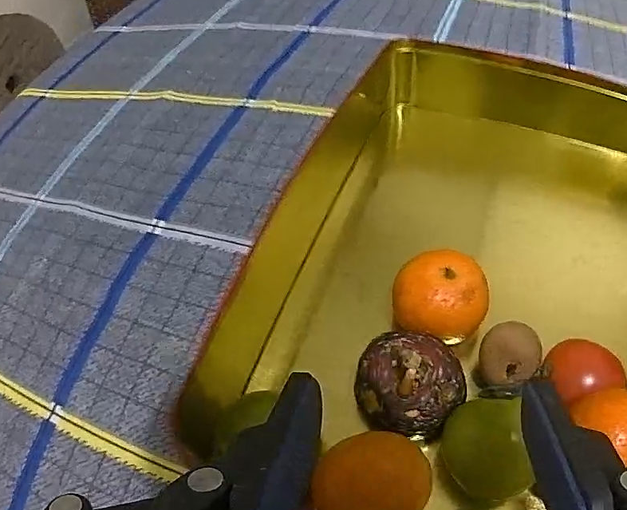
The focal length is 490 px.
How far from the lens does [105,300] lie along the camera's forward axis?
0.739ft

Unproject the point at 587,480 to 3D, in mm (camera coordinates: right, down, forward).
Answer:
(46, 40, 69)

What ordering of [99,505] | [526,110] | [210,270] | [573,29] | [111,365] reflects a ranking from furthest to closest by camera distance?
[573,29]
[526,110]
[210,270]
[111,365]
[99,505]

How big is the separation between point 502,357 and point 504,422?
0.03 m

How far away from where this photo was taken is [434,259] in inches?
7.06

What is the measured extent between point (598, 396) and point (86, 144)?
32.6cm

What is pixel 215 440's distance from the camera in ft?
0.49

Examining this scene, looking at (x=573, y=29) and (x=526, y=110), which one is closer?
(x=526, y=110)

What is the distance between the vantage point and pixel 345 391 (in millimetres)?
183

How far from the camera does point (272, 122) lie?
0.29m

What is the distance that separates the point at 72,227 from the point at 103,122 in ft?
0.33

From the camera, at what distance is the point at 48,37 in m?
1.30

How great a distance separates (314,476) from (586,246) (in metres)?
0.17

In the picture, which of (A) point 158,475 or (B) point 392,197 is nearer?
(A) point 158,475

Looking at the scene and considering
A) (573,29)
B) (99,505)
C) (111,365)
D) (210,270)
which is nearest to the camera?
(99,505)

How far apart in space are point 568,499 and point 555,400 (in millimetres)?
28

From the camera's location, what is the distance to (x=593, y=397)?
12.6cm

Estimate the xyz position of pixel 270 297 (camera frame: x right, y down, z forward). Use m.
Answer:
(-0.017, 0.016, 0.191)

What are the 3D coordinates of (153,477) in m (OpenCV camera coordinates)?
(-0.066, 0.085, 0.171)

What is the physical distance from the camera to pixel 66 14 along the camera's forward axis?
1411 mm

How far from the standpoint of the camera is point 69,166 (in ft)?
0.97

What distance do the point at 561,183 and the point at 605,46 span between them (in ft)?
0.65

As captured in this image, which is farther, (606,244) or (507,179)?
(507,179)
